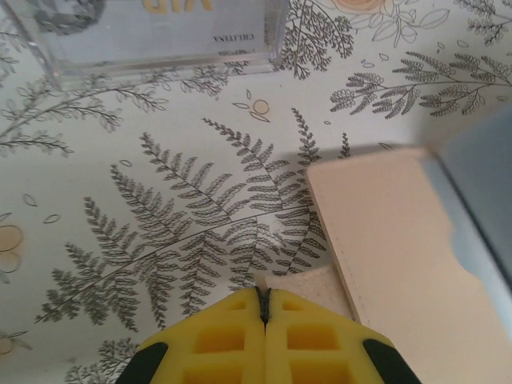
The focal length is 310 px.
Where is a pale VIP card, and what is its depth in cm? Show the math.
Location: (134, 30)
Opposite edges: (45, 34), (263, 23)
Size in the image = √((263 - 45)² + (34 - 23)²) = 218 px
Real size ≈ 8.9 cm
Distance = focal length × real size / size in the image = 310 × 8.9 / 218 = 12.7 cm
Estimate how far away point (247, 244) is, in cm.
14.3
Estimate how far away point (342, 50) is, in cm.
16.0
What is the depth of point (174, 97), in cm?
14.6
